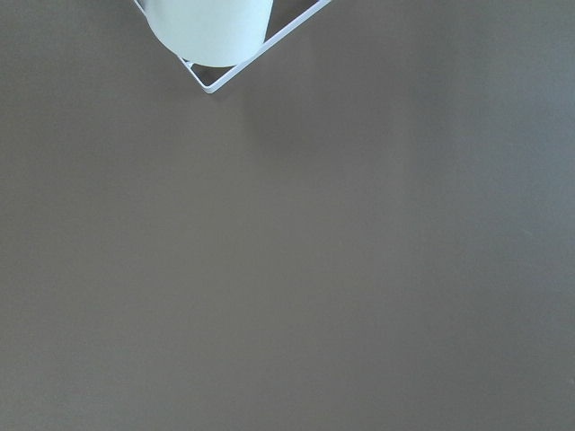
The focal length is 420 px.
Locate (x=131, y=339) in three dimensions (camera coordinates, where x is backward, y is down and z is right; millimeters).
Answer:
(-351, 102, -131)

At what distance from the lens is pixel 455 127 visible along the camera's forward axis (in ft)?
1.202

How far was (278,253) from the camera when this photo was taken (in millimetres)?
358

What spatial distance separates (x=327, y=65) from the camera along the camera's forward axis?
36.3 cm

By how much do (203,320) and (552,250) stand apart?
0.311 metres

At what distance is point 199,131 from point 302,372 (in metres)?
0.223

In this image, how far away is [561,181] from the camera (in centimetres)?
36.9

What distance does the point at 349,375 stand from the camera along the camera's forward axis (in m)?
0.358

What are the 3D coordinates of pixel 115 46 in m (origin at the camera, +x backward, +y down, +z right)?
(-0.355, -0.147, -0.147)

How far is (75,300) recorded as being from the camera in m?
0.350

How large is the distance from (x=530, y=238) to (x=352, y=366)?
0.193 metres

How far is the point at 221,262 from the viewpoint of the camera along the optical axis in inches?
14.00

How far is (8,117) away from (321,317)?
1.031 ft

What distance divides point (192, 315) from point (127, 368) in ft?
0.229

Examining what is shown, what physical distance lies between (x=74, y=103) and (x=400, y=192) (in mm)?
288

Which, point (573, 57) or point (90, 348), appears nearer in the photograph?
point (90, 348)

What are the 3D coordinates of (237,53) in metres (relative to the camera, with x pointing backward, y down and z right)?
(-0.262, -0.103, -0.031)

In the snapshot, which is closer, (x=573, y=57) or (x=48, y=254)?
(x=48, y=254)

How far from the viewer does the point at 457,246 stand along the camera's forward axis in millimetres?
364

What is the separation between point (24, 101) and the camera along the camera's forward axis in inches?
13.84
